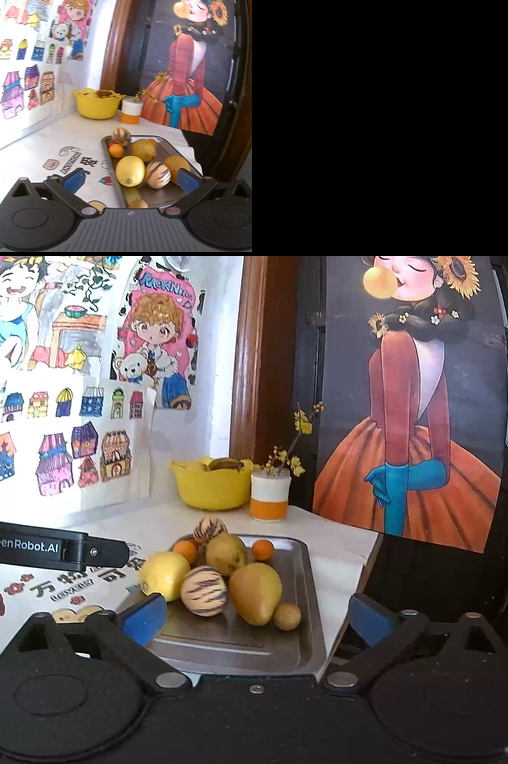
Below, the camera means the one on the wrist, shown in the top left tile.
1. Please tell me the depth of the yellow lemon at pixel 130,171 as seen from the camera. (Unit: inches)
9.5 inches
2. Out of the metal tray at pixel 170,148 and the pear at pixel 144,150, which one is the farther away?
the metal tray
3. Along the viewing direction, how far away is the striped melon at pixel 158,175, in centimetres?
24.6 centimetres
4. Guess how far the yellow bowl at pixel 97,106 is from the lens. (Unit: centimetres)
50.6 centimetres
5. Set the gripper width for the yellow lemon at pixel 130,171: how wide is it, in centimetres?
5.3 centimetres
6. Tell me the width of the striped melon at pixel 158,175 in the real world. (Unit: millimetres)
48 millimetres
